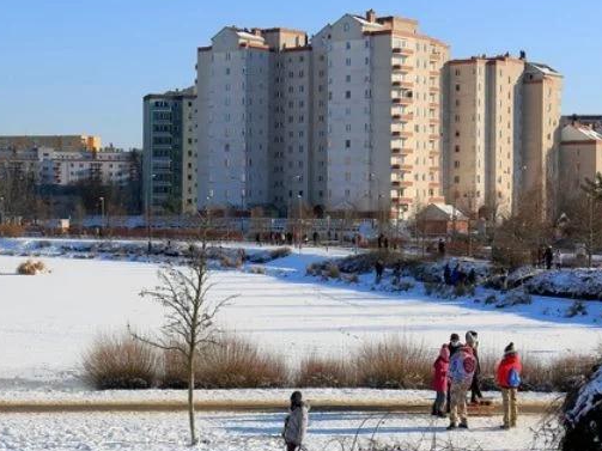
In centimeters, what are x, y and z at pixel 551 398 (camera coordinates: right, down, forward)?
(522, 363, 2603)

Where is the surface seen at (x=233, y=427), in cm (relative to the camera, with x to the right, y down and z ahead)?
(-118, 359, 2244)

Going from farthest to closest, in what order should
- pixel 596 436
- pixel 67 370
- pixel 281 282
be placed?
pixel 281 282 → pixel 67 370 → pixel 596 436

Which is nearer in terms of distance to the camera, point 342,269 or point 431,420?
point 431,420

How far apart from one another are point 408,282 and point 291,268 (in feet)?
54.2

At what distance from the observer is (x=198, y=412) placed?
24.5 m

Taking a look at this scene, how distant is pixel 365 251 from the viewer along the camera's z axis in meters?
78.6

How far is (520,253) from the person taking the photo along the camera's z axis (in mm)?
64408

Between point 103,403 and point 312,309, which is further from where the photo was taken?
point 312,309

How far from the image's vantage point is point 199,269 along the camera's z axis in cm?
2364

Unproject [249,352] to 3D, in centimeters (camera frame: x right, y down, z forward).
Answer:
(-124, 308, 3064)

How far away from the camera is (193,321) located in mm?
21785

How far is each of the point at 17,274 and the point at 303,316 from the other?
1203 inches

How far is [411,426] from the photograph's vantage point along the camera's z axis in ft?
73.3

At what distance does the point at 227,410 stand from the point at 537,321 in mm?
24303

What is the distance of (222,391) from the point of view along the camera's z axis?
27.5 m

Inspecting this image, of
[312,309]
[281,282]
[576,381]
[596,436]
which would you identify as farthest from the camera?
[281,282]

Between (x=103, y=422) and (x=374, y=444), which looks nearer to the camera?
(x=374, y=444)

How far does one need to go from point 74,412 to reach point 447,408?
7.11 meters

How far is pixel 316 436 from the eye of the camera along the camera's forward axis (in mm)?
21365

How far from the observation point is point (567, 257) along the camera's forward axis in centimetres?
7191

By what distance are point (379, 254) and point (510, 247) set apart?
993 centimetres

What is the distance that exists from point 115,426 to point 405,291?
40408 mm
